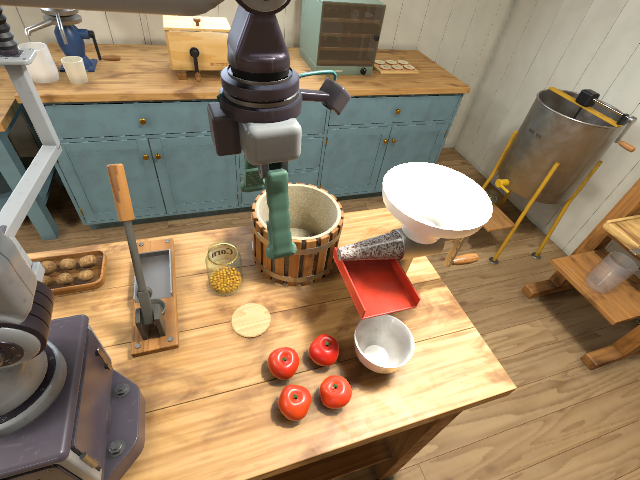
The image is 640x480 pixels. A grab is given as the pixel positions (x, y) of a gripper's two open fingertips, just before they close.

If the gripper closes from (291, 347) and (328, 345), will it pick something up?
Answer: No

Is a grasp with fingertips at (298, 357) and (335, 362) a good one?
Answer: No

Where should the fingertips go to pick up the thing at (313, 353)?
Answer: [[307, 344], [341, 357]]

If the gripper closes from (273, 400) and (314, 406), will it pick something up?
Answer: Yes

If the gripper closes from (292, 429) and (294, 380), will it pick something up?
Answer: Yes

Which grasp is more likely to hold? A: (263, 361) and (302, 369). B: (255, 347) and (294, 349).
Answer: A

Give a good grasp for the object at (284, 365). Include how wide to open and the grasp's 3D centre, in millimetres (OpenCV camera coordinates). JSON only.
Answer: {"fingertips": [[263, 364], [303, 366]], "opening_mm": 81, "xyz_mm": [-74, 254, 713]}

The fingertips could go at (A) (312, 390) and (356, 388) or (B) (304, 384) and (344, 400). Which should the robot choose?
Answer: A

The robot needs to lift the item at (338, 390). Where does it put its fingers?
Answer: [[315, 384], [354, 401]]

